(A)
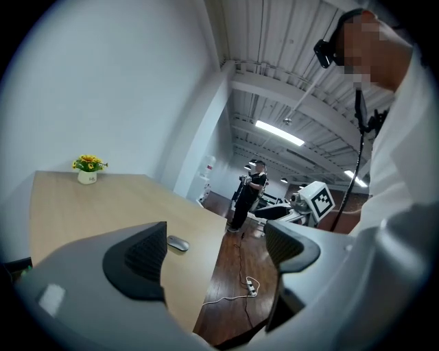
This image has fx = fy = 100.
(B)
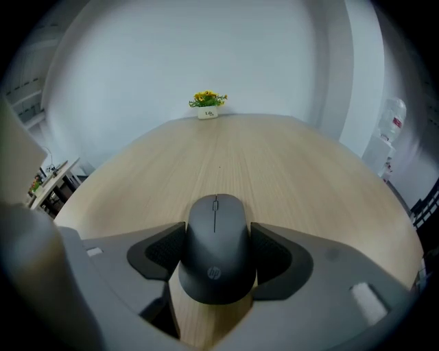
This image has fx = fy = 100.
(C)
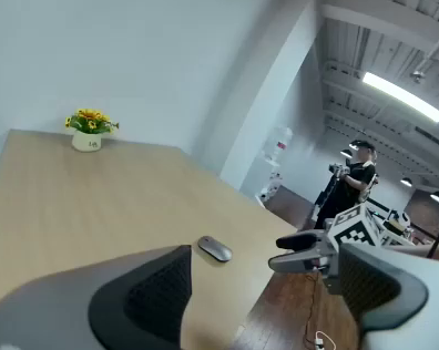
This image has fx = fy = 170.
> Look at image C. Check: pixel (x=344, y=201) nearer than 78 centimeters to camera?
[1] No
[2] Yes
[1] No
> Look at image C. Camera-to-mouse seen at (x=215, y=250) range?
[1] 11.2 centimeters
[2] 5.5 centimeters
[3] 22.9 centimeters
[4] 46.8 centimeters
[4] 46.8 centimeters
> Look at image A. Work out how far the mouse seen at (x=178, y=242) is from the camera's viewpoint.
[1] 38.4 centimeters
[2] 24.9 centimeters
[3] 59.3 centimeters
[1] 38.4 centimeters
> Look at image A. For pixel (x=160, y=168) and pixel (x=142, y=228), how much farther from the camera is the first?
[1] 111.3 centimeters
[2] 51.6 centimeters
[1] 111.3 centimeters
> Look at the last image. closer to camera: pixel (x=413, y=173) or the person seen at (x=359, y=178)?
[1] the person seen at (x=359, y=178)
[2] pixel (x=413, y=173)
[1] the person seen at (x=359, y=178)
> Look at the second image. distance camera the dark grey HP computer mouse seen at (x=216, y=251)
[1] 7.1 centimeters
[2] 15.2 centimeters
[1] 7.1 centimeters
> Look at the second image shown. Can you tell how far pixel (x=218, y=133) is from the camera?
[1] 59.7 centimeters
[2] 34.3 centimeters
[2] 34.3 centimeters
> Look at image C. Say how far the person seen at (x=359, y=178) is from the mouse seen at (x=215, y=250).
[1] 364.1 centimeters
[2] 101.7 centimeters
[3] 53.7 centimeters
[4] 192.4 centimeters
[4] 192.4 centimeters
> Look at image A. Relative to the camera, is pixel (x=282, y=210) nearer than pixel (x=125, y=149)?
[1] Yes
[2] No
[1] Yes
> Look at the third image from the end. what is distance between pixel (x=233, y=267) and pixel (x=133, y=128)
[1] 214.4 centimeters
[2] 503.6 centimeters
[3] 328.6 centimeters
[1] 214.4 centimeters
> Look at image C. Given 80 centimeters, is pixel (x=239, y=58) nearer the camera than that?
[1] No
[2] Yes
[1] No
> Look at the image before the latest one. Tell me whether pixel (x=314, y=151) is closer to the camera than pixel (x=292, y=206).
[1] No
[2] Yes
[1] No
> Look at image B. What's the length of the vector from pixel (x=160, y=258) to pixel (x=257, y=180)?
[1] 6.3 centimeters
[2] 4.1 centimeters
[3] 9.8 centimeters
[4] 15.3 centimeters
[4] 15.3 centimeters
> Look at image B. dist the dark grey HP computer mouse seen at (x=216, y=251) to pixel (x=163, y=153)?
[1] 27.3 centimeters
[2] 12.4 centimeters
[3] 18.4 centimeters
[1] 27.3 centimeters
